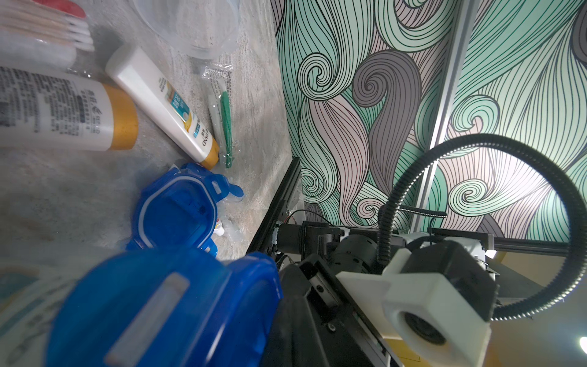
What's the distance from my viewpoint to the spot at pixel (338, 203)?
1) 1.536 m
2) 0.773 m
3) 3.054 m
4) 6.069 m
2
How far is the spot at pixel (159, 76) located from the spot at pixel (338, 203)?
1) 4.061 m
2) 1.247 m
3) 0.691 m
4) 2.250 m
3
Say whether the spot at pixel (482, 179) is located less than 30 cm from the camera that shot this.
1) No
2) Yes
1
